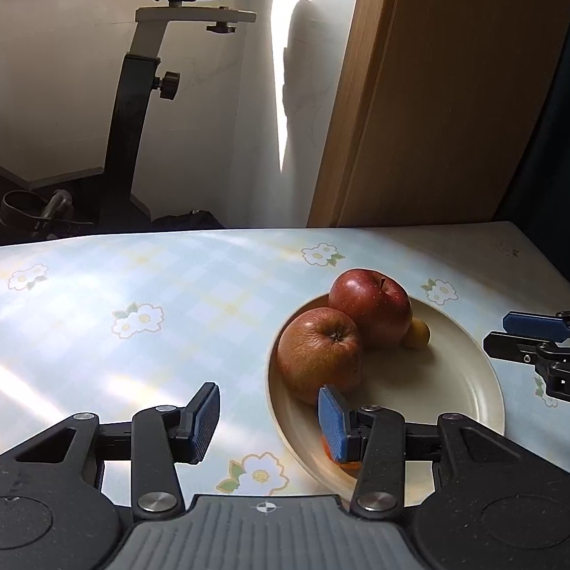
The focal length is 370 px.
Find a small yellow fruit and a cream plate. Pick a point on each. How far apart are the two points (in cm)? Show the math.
Small yellow fruit: at (417, 334), depth ~ 30.2 cm
Cream plate: at (449, 390), depth ~ 28.6 cm
Gap in the image plane ~ 5.5 cm
Depth gap = 30.2 - 28.6 = 1.6 cm
Distance = sqrt(gap in the image plane**2 + depth gap**2) = sqrt(5.5**2 + 1.6**2) = 5.7 cm
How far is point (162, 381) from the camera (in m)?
0.268
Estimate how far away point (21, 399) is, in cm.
23.3
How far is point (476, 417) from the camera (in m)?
0.263
